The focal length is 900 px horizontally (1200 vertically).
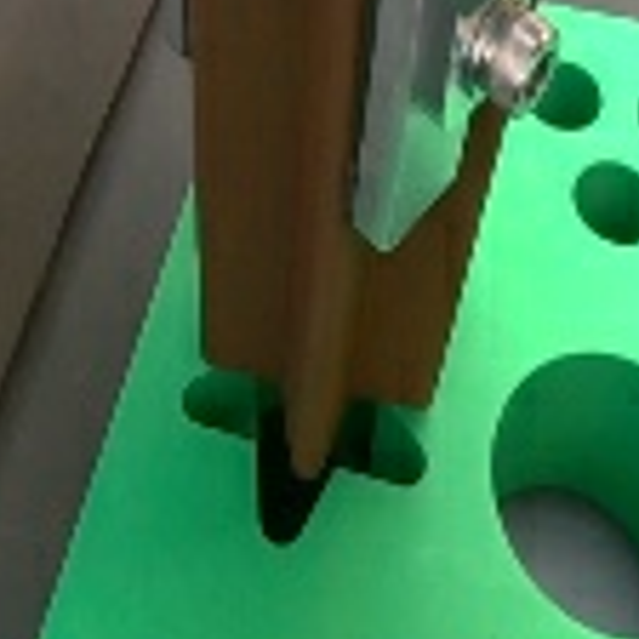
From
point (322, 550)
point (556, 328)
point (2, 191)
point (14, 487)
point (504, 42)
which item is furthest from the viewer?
point (2, 191)

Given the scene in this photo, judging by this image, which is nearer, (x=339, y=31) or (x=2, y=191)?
(x=339, y=31)

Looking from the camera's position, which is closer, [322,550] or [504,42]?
[504,42]

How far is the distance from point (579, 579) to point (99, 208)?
0.173 meters

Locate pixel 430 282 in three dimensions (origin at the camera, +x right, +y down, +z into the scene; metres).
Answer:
(0.021, -0.005, 0.171)

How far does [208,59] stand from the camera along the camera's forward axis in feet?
0.475

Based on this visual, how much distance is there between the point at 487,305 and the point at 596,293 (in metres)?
0.027

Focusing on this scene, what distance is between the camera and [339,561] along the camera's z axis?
19.2cm

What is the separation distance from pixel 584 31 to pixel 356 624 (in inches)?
6.09

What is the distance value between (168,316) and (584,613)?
12.0 cm

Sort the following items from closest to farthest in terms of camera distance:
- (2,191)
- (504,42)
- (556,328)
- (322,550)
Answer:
(504,42) < (322,550) < (556,328) < (2,191)

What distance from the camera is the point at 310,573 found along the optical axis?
0.191 m

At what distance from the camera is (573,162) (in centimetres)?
24.4

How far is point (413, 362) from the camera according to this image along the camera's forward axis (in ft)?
0.602

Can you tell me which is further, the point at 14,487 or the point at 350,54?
the point at 14,487

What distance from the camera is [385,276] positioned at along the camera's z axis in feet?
0.562

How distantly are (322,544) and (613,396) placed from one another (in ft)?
0.263

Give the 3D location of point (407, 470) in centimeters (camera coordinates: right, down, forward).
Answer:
(2.0, 2.6, 21.4)

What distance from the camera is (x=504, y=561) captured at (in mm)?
193

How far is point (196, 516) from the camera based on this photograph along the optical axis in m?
0.196

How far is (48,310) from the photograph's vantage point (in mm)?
280

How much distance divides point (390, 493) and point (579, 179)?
8.9 cm

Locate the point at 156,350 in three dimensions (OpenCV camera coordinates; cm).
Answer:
(-4.0, 0.6, 21.5)
